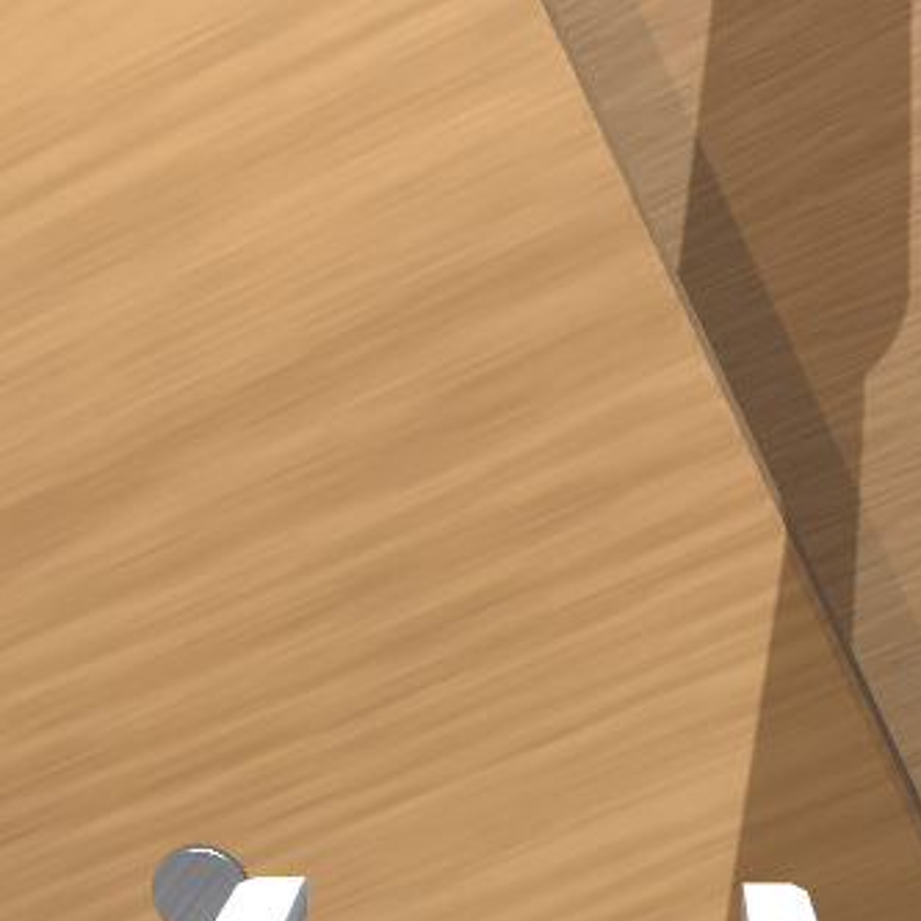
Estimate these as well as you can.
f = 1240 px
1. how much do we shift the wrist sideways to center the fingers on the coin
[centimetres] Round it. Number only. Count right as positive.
-8
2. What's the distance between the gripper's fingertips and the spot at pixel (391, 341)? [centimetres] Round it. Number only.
13
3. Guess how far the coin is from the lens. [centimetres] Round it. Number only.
26
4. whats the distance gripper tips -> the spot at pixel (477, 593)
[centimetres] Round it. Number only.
12
